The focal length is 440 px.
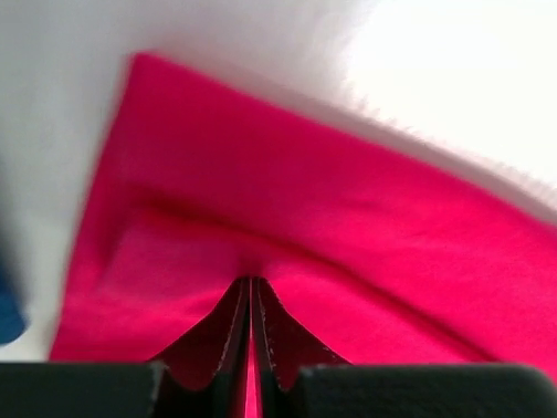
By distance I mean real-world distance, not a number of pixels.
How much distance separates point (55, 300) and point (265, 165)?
0.361 feet

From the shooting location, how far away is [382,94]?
0.12 m

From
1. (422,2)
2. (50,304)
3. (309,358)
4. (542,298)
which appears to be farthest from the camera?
(50,304)

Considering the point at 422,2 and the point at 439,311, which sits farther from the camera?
the point at 439,311

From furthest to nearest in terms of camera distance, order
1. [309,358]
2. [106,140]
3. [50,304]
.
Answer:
[50,304], [106,140], [309,358]

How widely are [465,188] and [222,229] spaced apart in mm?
76

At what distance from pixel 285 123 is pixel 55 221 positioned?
88mm

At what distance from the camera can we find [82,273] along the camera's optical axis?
15.8 cm

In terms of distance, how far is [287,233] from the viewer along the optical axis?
0.14 metres

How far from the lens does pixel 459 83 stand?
11.7 cm

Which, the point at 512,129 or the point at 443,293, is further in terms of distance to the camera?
the point at 443,293

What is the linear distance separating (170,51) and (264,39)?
0.03 meters

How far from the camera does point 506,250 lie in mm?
142

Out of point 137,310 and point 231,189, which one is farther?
point 137,310

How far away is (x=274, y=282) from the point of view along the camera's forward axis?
15.0 cm

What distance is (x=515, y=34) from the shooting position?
0.360 feet

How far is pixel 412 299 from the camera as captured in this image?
0.518 feet

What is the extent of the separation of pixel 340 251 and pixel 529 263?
0.202 feet

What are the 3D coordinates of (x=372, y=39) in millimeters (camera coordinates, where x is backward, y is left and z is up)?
(-111, -23, 42)

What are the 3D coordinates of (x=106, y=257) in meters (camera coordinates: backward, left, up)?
(-0.152, 0.062, -0.017)

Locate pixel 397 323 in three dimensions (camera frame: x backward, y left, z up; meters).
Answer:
(-0.160, -0.044, -0.042)

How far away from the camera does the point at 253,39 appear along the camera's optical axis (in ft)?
0.37

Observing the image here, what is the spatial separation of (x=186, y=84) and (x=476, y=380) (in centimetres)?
10.6
